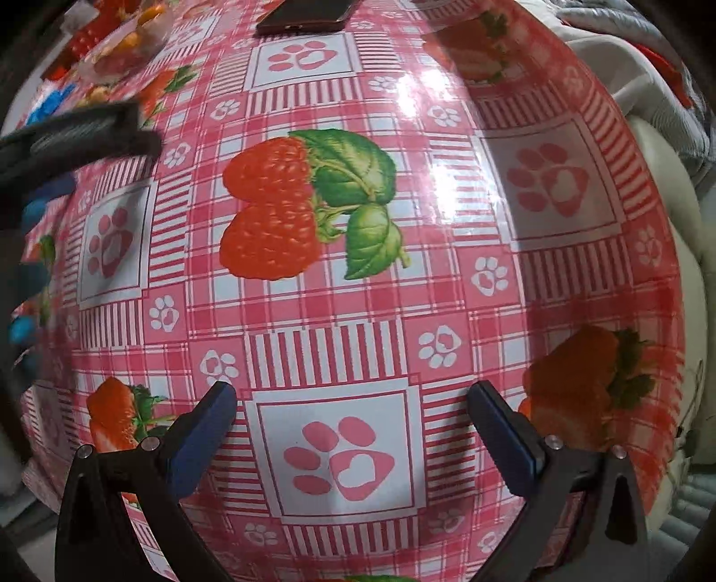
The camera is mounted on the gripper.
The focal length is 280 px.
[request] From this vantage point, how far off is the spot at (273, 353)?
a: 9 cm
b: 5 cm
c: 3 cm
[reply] a
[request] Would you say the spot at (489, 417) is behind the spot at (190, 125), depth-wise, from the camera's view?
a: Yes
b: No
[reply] b
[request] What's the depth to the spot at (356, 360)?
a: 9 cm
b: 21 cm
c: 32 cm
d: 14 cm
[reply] a
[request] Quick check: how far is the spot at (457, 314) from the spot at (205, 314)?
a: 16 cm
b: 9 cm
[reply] b
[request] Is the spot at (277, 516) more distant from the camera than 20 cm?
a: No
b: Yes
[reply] a
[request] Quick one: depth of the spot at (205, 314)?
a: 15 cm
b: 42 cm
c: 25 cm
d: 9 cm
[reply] d
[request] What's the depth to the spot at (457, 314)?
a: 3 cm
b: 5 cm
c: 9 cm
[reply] c
